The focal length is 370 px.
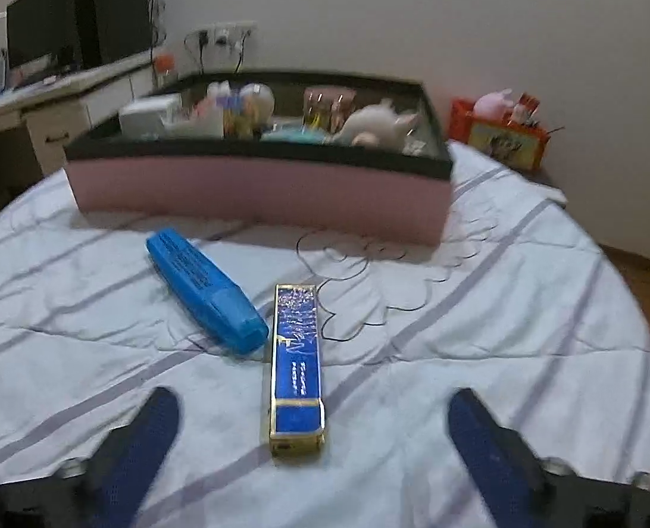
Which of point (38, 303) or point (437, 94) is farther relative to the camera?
point (437, 94)

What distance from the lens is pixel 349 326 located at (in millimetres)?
169

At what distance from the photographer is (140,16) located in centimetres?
97.7

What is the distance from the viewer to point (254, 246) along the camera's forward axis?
0.212 metres

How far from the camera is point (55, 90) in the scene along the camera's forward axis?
76.5 centimetres

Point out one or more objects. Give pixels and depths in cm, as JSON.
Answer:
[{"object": "striped bedspread", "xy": [496, 314], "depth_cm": 17.6}, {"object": "blue highlighter", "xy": [206, 297], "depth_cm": 16.2}, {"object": "pink box", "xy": [259, 195], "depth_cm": 22.1}, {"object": "slim rectangular case", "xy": [297, 368], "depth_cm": 13.7}]

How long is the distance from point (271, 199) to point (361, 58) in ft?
3.845

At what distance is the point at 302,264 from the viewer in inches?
7.92

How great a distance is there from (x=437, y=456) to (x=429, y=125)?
24.8 centimetres

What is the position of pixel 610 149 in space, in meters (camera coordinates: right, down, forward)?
(1.208, -0.515, 1.151)

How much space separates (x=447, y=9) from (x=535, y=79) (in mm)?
411

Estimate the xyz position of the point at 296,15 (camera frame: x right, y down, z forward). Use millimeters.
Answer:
(-89, -879, 1073)

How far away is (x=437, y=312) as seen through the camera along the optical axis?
177 millimetres

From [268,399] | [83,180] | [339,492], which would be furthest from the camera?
[83,180]

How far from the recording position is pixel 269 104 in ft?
1.135

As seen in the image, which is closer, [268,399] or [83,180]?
[268,399]

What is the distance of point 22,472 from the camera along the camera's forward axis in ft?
0.304

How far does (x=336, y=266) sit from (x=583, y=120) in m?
1.498
